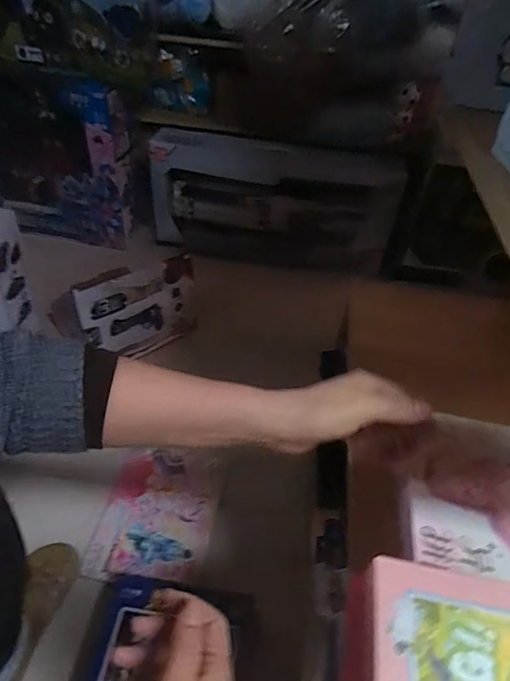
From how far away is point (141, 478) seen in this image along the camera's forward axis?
94.9 cm

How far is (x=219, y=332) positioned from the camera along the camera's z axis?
64.88 inches

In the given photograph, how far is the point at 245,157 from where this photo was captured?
4.381 feet

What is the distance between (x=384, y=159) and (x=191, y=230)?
0.65 metres

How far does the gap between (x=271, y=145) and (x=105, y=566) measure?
110.0 cm

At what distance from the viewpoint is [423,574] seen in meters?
0.28

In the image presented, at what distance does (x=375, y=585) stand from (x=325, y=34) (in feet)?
4.02

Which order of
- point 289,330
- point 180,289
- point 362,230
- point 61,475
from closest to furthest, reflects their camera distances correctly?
point 61,475 → point 180,289 → point 362,230 → point 289,330

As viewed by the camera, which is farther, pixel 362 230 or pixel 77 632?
pixel 362 230

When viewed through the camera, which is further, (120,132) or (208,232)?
(208,232)

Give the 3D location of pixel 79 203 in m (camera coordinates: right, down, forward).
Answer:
(-0.555, -0.434, 1.476)

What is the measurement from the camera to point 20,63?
1.33 m

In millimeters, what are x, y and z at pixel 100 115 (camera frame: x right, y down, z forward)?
(-412, -599, 1244)

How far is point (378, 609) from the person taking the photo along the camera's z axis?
10.46 inches

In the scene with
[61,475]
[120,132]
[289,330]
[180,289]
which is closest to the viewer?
[61,475]

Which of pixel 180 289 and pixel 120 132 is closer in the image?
pixel 180 289

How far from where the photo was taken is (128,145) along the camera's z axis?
4.375 feet

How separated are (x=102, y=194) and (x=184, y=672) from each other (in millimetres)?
1405

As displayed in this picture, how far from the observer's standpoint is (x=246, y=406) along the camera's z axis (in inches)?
13.40

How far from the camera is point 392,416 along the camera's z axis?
0.34 metres

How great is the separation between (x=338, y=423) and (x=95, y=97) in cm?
122.4

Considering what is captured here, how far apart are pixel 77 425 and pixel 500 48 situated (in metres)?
0.56

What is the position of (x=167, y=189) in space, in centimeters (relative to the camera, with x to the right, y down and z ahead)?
(-27.1, -47.0, 144.9)
